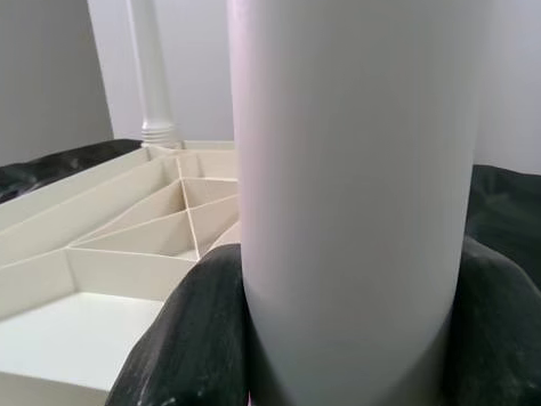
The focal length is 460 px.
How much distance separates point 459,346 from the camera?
0.067 meters

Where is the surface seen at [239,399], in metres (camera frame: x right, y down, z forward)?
(-0.004, 0.028, 0.065)

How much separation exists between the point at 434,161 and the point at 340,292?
2.1 centimetres

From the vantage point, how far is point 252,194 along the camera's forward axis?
0.065 meters

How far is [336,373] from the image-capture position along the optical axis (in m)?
0.065

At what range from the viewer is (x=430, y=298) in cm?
6.3

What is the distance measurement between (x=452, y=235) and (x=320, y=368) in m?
0.027

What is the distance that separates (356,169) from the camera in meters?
0.058

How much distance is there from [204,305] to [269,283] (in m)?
0.010

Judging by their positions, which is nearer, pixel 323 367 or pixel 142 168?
pixel 323 367

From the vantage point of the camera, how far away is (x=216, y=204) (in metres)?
0.403

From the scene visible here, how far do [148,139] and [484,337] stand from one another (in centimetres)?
51.7

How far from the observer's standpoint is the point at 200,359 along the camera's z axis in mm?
58

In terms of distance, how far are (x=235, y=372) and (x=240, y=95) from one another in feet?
0.126

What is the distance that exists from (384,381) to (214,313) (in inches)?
1.05

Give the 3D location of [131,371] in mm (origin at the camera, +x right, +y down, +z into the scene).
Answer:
(-18, 22, 60)

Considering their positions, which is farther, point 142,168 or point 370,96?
point 142,168

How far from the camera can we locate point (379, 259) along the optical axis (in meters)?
0.060

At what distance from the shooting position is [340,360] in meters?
0.064

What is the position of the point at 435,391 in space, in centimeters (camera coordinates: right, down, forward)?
(2.6, 3.0, 7.1)

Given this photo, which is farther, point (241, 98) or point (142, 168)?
point (142, 168)
